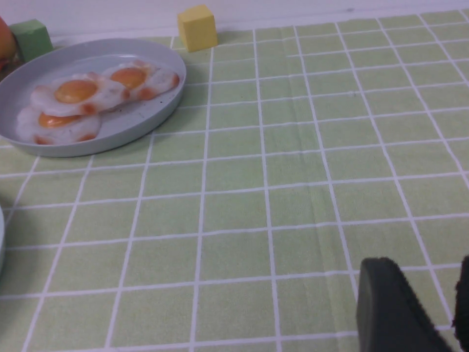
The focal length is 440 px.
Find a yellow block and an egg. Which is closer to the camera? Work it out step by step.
Yellow block: pixel (195, 20), depth: about 47.4 cm
Egg: pixel (80, 94), depth: about 40.7 cm
Comparison: 40.7 < 47.4
Closer: egg
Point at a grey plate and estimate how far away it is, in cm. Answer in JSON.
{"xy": [130, 122], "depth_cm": 40.2}
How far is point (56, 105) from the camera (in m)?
0.400
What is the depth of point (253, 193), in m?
0.326
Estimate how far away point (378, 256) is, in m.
0.278
